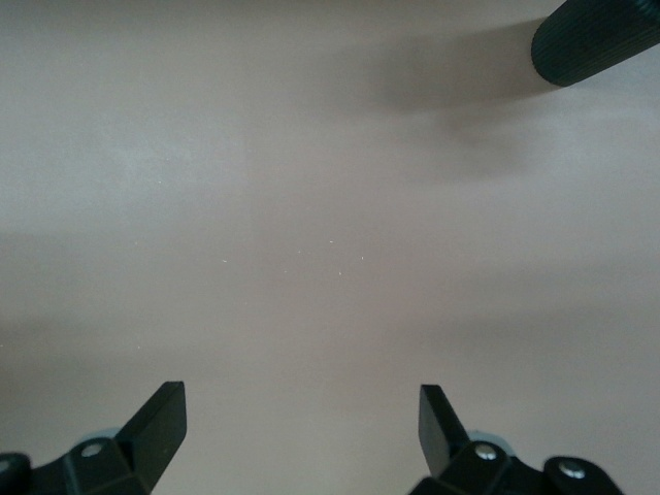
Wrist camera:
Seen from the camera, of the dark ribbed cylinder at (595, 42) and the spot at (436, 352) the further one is the spot at (436, 352).
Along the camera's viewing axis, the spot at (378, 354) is 23.4 inches out.
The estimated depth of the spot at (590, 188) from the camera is 22.0 inches.
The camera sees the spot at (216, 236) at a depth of 22.7 inches.
